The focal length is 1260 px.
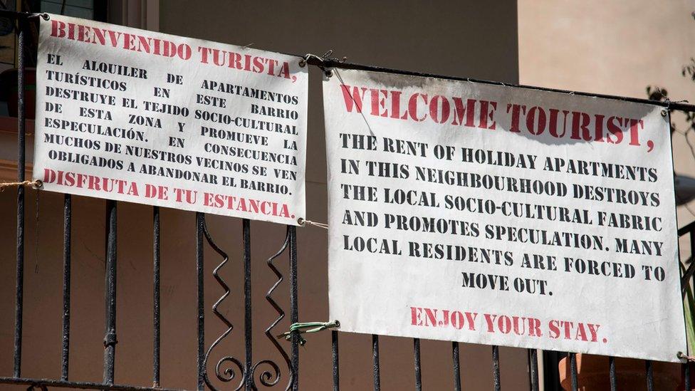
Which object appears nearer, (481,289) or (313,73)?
(481,289)

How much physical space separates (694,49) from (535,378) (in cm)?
745

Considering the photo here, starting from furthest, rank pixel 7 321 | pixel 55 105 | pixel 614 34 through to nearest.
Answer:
pixel 614 34
pixel 7 321
pixel 55 105

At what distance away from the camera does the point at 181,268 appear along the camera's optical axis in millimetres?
6469

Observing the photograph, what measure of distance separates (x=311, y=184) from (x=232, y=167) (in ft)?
5.42

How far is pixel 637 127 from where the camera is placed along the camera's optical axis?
586 centimetres

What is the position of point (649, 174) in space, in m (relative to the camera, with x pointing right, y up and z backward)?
(1.40, 0.10, -5.82)

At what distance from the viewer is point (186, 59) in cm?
533

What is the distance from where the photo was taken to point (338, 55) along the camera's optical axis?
716 cm

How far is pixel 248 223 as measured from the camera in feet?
17.3

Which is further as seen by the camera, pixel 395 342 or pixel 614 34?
pixel 614 34

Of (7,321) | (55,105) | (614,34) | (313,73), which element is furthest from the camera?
(614,34)

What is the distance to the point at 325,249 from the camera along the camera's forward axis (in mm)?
6871

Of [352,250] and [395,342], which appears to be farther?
[395,342]

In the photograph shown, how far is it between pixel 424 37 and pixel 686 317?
2216 millimetres

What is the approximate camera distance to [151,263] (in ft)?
20.9

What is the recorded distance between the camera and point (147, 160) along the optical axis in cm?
514

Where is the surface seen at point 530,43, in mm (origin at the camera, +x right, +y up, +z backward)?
(1722, 1437, -11891)

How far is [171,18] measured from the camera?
6797mm

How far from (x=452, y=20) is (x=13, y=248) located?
2.99 meters

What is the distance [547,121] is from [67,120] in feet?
7.04

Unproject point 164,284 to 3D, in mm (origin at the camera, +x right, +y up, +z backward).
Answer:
(-932, -453, -6410)

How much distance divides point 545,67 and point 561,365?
5.95m
